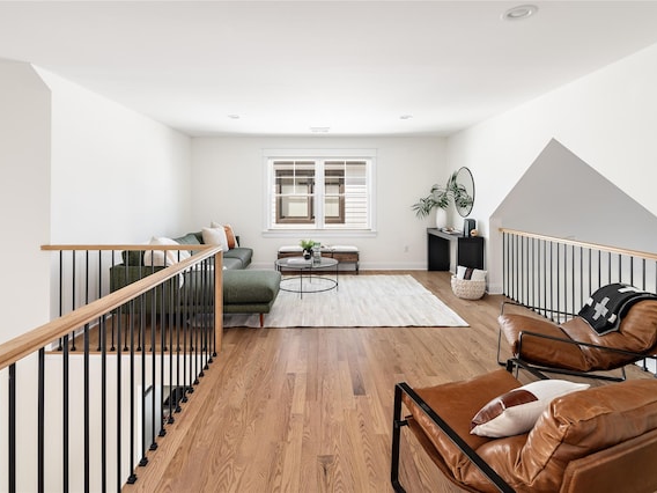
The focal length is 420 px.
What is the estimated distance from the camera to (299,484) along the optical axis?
184 cm

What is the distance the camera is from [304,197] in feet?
26.0

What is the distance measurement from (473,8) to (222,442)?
288 cm

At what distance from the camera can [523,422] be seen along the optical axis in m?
1.41

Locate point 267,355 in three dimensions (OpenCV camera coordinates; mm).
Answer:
(-499, 893, 3415)

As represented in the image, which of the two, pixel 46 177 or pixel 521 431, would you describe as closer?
pixel 521 431

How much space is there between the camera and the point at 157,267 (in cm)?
400

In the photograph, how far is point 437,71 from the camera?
12.4ft

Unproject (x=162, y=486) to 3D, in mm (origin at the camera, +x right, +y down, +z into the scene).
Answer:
(-723, 1044, 1808)

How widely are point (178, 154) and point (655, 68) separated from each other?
20.5ft

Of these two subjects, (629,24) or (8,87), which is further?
(8,87)

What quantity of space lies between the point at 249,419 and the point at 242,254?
4.52m

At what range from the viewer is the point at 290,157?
7710mm

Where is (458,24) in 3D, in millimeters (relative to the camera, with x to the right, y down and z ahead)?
(861, -1469, 2795)

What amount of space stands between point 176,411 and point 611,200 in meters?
4.98

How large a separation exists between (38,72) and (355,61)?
276 cm

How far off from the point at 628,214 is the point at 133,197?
5.98 m

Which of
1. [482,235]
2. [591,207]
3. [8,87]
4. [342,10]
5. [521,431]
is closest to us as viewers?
[521,431]

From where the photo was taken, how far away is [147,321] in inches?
164

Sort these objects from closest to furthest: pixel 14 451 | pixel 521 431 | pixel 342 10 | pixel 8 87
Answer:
pixel 14 451
pixel 521 431
pixel 342 10
pixel 8 87

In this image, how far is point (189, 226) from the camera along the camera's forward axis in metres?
7.61

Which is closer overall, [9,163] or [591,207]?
[9,163]

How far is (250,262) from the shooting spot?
24.3 feet
